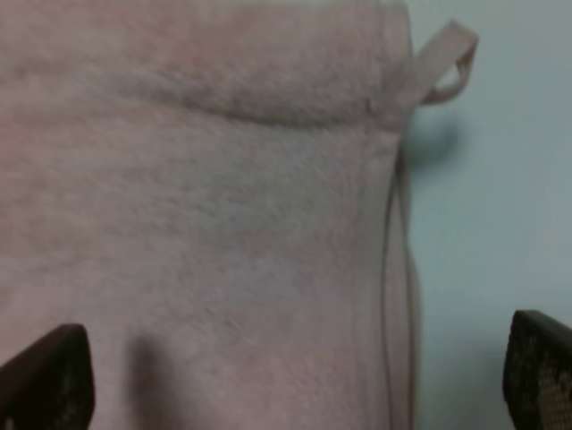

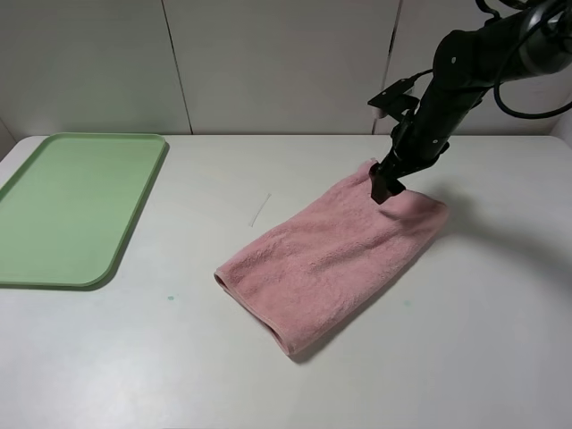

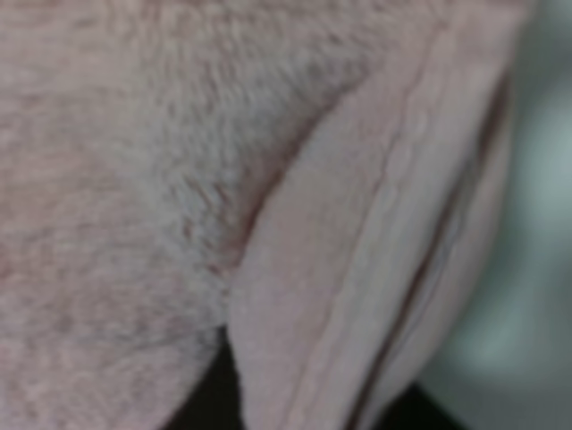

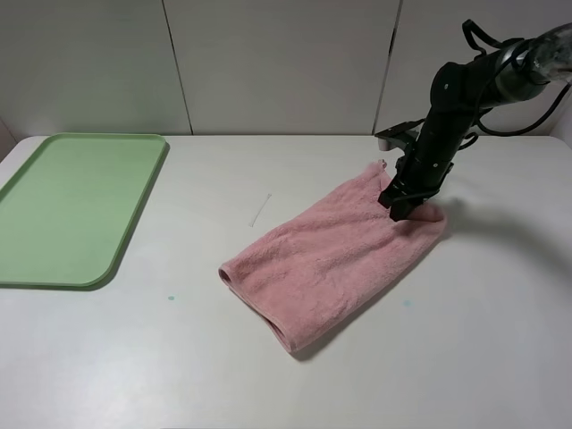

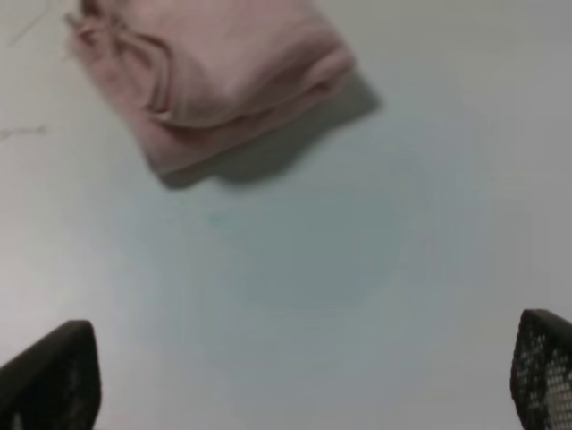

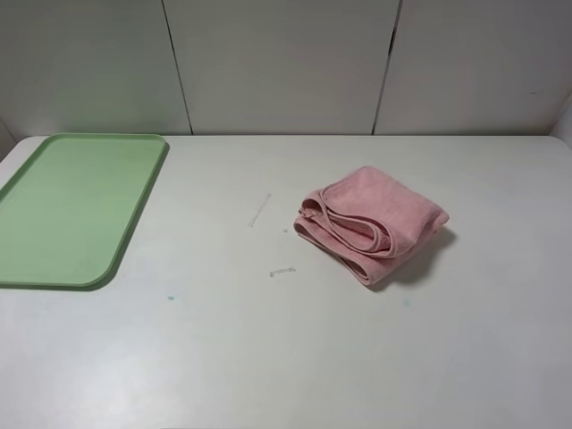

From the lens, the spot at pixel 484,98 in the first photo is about 17.4 centimeters away.
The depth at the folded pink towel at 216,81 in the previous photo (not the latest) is 39.1 centimeters.
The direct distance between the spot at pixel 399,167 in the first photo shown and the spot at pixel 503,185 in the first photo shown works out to 3.6 centimeters.
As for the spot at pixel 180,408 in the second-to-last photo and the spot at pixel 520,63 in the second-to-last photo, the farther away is the spot at pixel 520,63 in the second-to-last photo.
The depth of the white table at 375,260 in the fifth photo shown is 38.8 centimeters.
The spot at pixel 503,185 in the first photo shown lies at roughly 17.8 centimeters from the camera.
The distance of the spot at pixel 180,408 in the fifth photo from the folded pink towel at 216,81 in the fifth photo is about 22.5 centimeters.
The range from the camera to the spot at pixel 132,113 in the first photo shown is 16.0 centimeters.
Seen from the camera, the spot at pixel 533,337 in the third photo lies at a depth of 10.2 centimeters.
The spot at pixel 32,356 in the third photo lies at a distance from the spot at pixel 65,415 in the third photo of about 1.2 centimeters.
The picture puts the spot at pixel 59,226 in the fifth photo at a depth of 41.1 centimeters.
